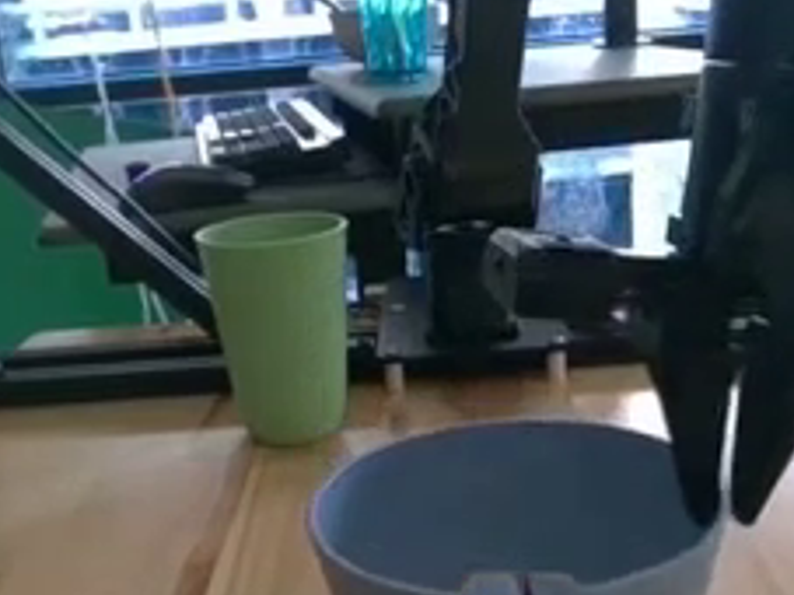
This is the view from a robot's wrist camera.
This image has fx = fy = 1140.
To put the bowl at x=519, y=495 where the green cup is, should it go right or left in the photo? left
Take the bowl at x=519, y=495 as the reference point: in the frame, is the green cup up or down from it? up
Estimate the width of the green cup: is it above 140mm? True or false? false
